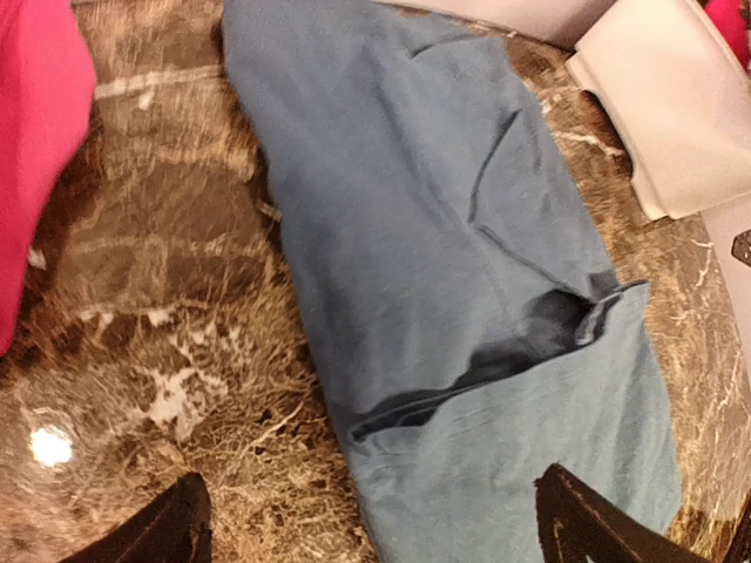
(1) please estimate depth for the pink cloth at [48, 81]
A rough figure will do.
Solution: 5 inches
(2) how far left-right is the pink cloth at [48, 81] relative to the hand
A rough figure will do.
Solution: left by 6 inches
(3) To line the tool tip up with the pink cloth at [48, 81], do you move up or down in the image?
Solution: up
